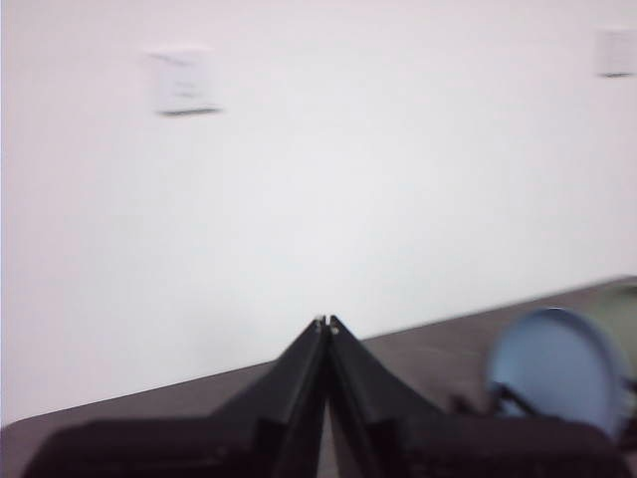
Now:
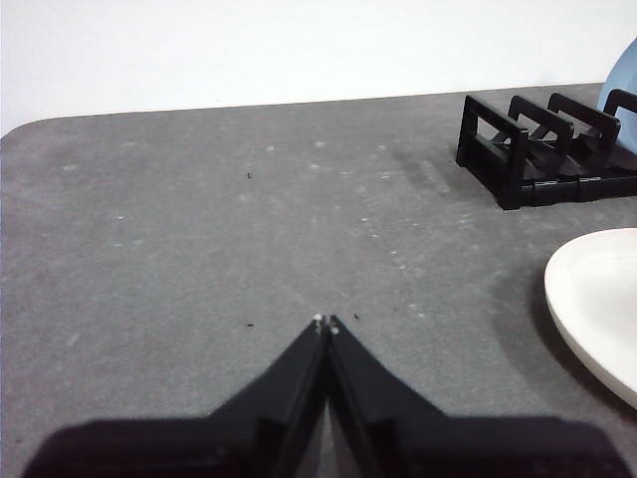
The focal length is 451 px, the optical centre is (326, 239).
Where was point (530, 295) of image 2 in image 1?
out of view
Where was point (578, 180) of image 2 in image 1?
out of view
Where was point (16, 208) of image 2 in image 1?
out of view
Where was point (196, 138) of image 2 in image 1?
hidden
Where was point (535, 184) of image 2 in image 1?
out of view
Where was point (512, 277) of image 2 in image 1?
out of view
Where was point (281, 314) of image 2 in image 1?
out of view
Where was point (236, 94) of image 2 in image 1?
[175, 377]
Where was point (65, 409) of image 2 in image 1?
out of view
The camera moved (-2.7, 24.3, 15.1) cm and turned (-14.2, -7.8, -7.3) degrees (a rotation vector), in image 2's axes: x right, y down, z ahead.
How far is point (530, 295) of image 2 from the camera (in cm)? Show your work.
Match in image 1: out of view, so can't triangulate
Depth ~ 33.2 cm
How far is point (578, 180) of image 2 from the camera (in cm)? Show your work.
Match in image 1: out of view, so can't triangulate
Depth ~ 43.8 cm
